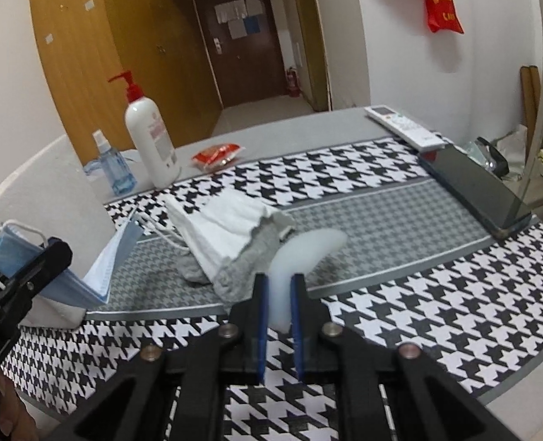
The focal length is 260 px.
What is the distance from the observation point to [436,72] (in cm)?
100.0

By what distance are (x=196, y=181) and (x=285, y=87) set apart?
11.922ft

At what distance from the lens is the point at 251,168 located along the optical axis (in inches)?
14.28

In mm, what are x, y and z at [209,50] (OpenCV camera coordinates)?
(-910, -2434, 2976)

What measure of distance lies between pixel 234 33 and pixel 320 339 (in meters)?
3.884

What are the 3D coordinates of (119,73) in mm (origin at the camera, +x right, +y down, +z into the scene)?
(-841, -801, 1031)

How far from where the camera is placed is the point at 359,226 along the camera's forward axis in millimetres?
233

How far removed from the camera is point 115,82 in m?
1.063

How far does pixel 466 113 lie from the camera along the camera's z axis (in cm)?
114.8

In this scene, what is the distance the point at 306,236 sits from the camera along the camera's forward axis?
0.144m

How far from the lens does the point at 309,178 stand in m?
0.314

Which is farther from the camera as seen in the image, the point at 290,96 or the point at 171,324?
the point at 290,96

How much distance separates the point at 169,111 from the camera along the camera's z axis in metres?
1.649

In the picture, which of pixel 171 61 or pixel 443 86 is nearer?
pixel 443 86

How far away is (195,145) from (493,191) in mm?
511

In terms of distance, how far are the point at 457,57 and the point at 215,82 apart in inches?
127.50

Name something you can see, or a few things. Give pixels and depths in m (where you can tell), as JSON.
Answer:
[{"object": "white foam box", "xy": [30, 198]}, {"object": "remote", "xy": [402, 127], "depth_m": 0.336}, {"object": "blue spray bottle", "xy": [113, 165], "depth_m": 0.379}, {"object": "grey sock", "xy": [236, 277], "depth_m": 0.185}, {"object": "phone", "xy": [473, 190], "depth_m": 0.214}, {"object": "houndstooth table cloth", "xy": [423, 306], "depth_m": 0.157}]

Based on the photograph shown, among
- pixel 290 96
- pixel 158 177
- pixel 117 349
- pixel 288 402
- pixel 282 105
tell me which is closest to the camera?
pixel 288 402
